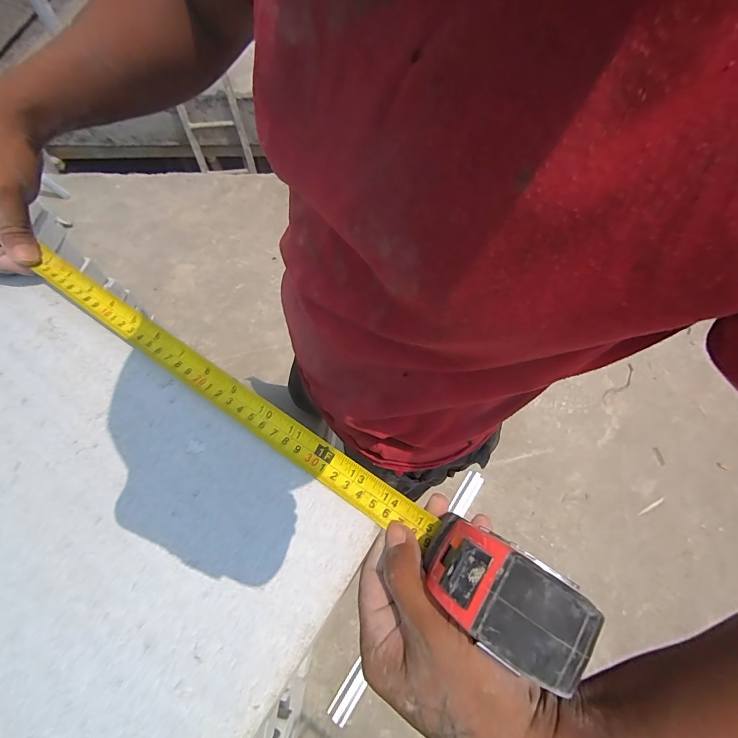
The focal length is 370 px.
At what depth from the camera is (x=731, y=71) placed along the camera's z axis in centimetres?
8.6

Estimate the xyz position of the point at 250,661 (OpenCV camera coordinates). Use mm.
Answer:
(-62, 152, 194)

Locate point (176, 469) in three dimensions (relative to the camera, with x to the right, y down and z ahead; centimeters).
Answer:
(-12.5, 6.5, 24.3)

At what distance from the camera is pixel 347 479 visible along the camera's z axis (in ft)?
0.78

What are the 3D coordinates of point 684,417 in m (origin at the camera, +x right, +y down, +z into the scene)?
(1.154, 0.177, 1.369)

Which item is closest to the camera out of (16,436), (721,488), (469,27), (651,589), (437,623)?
(469,27)

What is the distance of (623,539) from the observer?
114.0cm

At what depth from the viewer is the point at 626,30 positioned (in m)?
0.09

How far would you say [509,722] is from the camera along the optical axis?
15.9cm

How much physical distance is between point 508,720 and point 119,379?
30.3cm

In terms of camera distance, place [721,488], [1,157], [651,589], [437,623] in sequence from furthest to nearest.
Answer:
[721,488], [651,589], [1,157], [437,623]

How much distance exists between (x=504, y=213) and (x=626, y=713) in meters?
0.21

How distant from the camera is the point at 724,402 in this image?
4.663 ft

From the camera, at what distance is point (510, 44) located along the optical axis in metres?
0.11

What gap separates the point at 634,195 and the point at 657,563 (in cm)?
146.3

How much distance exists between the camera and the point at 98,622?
203 mm

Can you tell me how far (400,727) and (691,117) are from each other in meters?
1.26

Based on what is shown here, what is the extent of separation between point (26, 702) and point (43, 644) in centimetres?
2.3

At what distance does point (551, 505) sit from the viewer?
1.19 m

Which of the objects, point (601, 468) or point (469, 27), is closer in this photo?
point (469, 27)

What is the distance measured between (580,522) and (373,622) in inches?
47.98

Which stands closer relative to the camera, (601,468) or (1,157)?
(1,157)

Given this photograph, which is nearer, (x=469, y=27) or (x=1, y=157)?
(x=469, y=27)
